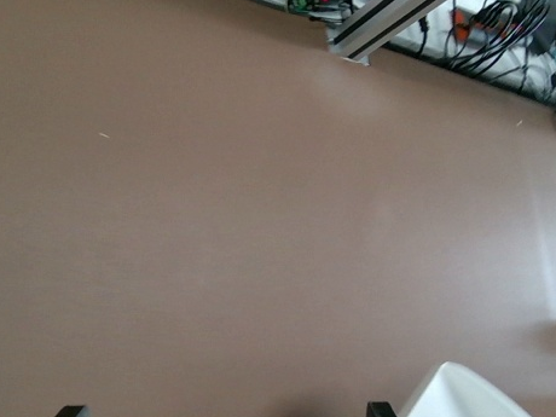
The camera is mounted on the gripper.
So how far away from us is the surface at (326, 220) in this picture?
It's 22.1 inches away.
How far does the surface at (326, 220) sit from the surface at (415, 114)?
About 10.3 inches apart.
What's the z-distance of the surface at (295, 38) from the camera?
About 23.6 inches from the camera.
